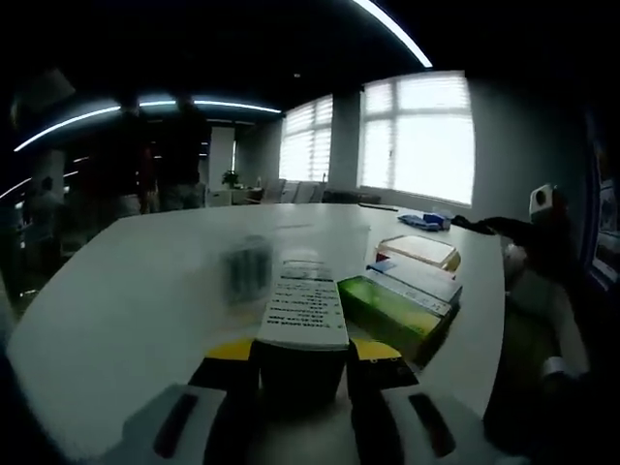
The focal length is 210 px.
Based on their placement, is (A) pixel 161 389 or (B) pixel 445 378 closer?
(A) pixel 161 389

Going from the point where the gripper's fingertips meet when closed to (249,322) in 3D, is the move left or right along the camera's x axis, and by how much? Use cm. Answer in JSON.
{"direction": "left", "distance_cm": 5.5}

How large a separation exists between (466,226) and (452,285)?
4.577 ft

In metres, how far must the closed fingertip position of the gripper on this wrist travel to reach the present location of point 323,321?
0.017

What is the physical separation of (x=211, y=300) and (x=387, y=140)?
10.086ft

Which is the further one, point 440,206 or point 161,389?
point 440,206

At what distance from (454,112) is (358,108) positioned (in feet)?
5.231

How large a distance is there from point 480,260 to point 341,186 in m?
3.091

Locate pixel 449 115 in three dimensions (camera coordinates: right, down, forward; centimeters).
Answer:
(176.5, -160.8, 168.8)

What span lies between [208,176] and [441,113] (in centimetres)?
587.2

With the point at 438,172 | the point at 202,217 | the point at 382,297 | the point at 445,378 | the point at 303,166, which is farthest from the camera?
the point at 303,166

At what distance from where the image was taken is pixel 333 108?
123.96 inches

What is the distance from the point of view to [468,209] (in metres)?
1.788

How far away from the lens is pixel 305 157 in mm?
4044

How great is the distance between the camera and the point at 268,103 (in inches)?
162.09

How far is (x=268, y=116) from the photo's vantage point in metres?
4.986

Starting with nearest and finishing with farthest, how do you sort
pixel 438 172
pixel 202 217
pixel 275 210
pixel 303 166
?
pixel 202 217 < pixel 275 210 < pixel 438 172 < pixel 303 166

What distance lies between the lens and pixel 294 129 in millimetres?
4238

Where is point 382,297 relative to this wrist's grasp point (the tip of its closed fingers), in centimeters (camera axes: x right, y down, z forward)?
(7.9, 0.3, 6.9)

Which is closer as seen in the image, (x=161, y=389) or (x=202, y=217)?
(x=161, y=389)

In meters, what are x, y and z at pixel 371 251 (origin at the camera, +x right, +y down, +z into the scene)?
(0.146, 0.014, 0.446)

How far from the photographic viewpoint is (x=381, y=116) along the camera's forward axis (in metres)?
2.501

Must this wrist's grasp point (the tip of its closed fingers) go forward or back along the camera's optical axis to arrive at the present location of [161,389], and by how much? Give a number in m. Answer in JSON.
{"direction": "back", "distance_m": 0.033}

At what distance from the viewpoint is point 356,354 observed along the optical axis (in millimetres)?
92

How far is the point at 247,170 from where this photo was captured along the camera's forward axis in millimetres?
6124

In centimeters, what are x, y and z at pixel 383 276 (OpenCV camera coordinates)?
(9.6, 3.9, 24.3)

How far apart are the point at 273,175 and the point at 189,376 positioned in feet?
17.872
